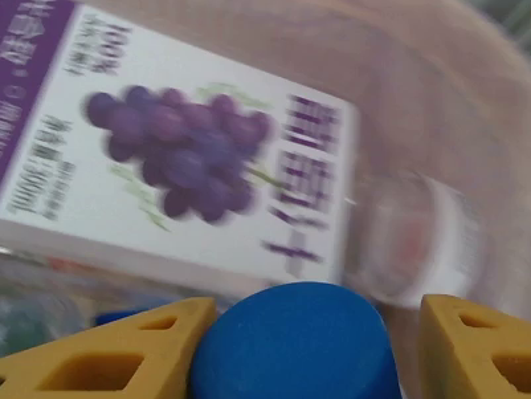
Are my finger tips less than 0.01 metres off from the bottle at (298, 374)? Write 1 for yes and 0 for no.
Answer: 0
